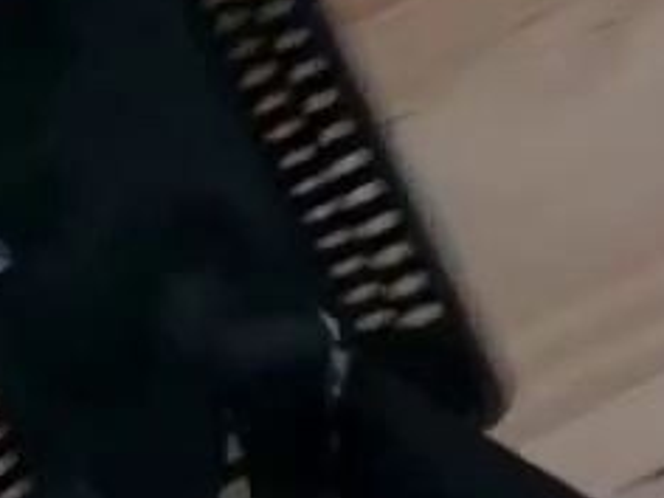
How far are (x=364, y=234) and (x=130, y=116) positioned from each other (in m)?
0.069

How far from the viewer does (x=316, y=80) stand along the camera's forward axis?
178mm

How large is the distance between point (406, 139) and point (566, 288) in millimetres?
55

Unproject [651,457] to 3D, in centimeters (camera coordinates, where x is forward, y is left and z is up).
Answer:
(24.0, -7.9, -5.2)

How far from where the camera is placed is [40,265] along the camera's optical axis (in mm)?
207

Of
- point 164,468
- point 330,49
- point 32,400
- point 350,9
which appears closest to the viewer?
point 164,468

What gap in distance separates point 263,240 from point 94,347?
0.156 feet

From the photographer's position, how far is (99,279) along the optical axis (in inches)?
8.28

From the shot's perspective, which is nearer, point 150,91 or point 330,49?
point 330,49

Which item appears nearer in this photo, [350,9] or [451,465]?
[451,465]

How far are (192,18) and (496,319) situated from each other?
105 mm

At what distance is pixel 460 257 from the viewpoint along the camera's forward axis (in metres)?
0.232

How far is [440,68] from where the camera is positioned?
23.3 cm

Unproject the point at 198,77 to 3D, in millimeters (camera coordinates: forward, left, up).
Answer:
(218, 33, 42)

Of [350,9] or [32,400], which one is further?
[350,9]

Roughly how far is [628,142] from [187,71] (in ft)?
0.371

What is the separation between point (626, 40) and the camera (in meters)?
0.243

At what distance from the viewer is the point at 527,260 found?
0.772ft

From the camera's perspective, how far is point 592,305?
0.238 metres

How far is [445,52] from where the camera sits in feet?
0.765

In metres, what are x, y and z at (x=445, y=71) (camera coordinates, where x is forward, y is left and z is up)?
(0.233, -0.028, 0.044)

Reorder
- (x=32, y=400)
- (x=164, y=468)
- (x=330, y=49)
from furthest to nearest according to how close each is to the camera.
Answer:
(x=32, y=400), (x=330, y=49), (x=164, y=468)

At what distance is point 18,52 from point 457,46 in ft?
0.355
